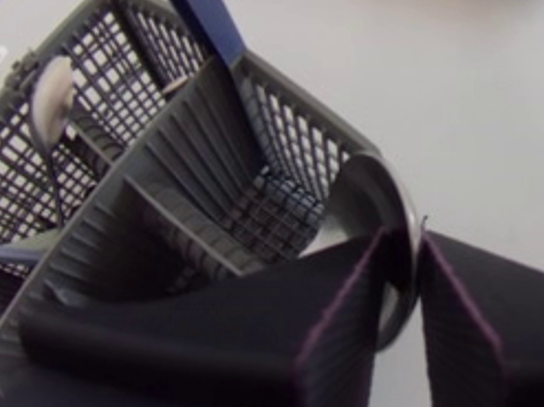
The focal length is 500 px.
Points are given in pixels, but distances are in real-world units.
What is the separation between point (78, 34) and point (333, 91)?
16.0 centimetres

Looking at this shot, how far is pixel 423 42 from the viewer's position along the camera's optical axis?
299 millimetres

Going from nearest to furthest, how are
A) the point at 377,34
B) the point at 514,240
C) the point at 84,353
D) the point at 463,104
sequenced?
1. the point at 84,353
2. the point at 514,240
3. the point at 463,104
4. the point at 377,34

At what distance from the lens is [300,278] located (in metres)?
0.076

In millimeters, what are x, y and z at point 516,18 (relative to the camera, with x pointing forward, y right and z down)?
(294, 165, -125)

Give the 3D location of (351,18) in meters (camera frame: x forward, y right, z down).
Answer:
(0.313, 0.050, -0.123)

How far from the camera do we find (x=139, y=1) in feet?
0.652

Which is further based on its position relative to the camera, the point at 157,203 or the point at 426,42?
the point at 426,42

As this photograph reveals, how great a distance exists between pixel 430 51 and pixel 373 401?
0.215 metres

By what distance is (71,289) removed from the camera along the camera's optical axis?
0.614ft

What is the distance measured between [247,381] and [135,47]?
212mm

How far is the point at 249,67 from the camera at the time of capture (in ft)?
0.589

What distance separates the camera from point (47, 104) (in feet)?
0.627

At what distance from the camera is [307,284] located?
0.239ft

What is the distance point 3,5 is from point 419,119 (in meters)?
0.369

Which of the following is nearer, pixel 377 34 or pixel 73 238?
pixel 73 238

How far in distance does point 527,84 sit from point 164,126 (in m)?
0.228

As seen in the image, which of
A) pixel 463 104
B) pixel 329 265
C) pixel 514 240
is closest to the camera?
pixel 329 265

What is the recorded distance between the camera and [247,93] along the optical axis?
0.191m

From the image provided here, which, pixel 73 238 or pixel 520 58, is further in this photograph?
pixel 520 58

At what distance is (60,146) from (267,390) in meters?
0.190

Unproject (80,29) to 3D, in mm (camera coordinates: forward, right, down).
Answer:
(200, -88, -70)

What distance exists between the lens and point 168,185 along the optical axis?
7.79 inches
